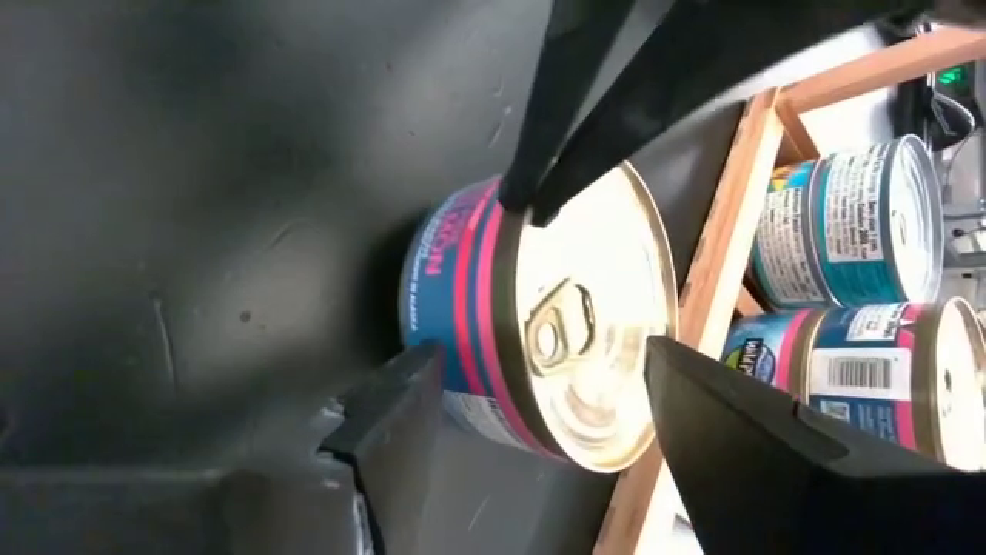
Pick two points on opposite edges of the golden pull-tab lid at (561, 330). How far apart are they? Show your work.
Real size ≈ 2.1 cm
Endpoints: (550, 292), (573, 369)
Apparent size = √((573 - 550)² + (369 - 292)²) = 80 px
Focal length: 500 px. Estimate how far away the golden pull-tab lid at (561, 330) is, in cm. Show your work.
Depth = focal length × real size / apparent size = 500 × 2.1 / 80 = 13.1 cm
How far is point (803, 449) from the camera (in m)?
0.06
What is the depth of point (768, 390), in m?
0.08
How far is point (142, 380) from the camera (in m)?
0.11
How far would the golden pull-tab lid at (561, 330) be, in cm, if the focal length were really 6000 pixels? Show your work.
Depth = focal length × real size / apparent size = 6000 × 2.1 / 80 = 157.5 cm
